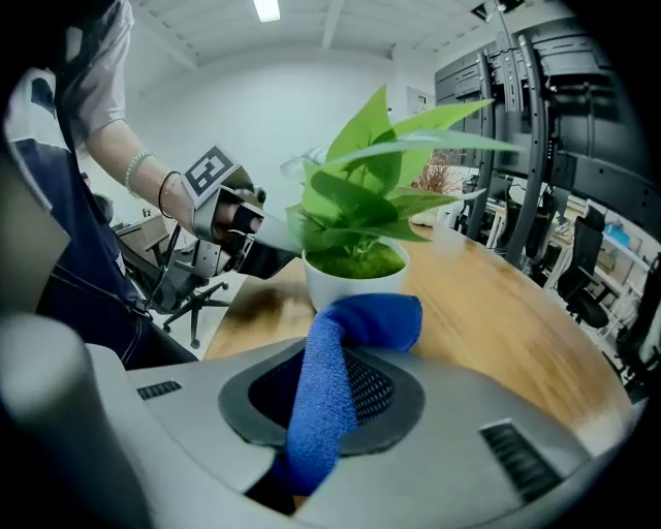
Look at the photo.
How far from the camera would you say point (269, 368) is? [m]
It's roughly 0.063 m from the lens.
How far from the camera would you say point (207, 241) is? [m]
It's roughly 0.153 m from the lens.
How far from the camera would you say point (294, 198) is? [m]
It's roughly 1.972 m from the lens.
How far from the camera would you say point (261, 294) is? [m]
It's roughly 0.222 m from the lens.
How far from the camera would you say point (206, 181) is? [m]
It's roughly 0.133 m from the lens.
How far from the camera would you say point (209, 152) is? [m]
It's roughly 0.136 m from the lens.
